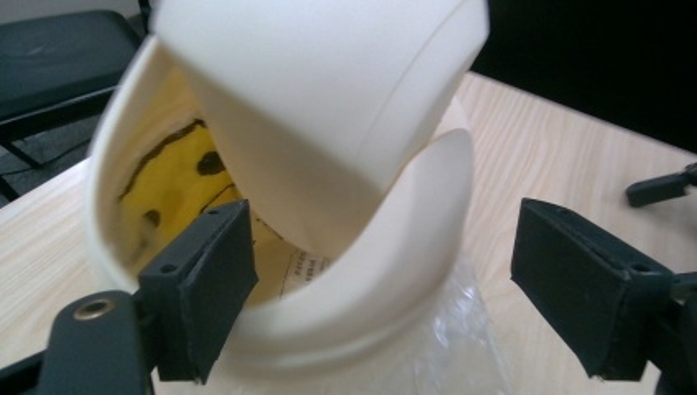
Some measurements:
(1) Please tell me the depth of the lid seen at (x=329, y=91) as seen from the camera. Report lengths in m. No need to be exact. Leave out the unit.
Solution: 0.08
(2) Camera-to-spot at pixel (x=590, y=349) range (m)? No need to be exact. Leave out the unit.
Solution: 0.07
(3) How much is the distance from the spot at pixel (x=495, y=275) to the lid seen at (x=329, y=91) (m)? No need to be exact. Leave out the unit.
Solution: 0.23
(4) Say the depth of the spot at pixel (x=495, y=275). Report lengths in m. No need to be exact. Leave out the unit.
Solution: 0.26
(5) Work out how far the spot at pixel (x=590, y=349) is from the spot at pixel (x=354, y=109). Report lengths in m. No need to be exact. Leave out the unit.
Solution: 0.07
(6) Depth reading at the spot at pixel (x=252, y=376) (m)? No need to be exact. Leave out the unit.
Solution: 0.08
